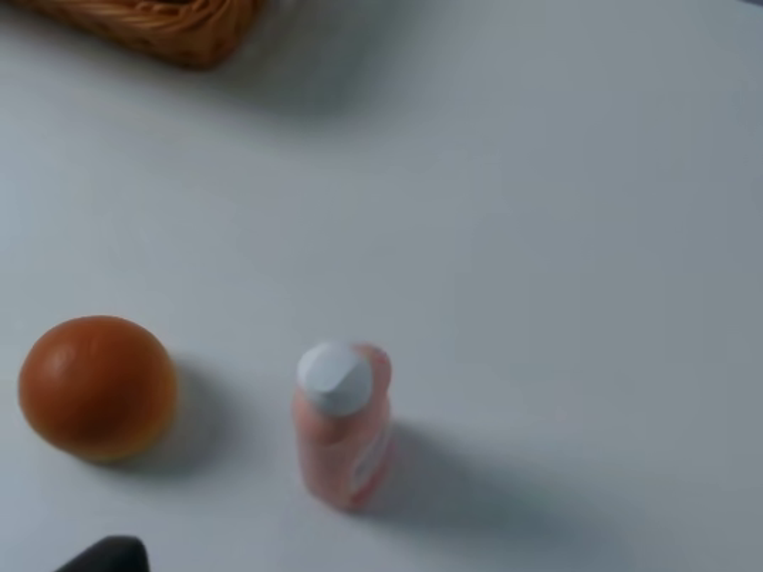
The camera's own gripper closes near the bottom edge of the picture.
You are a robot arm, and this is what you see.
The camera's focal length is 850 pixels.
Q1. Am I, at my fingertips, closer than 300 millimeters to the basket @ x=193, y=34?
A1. No

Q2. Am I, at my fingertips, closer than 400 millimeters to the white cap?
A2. Yes

